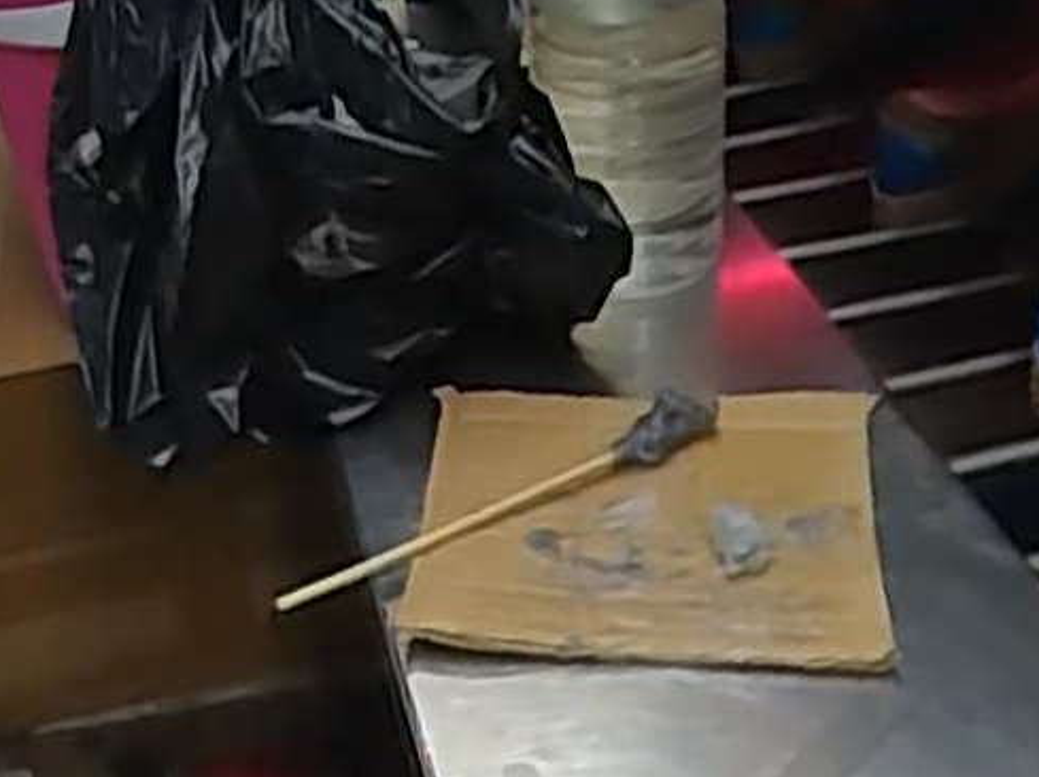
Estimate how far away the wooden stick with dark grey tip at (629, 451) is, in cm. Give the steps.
Endpoints: (287, 613), (695, 397)
Actual size ≈ 18.1 cm
Size in the image = √((695 - 287)² + (613 - 397)²) = 462 px
Focal length ≈ 1540 px
Depth = focal length × actual size / size in the image = 1540 × 18.1 / 462 = 60.3 cm
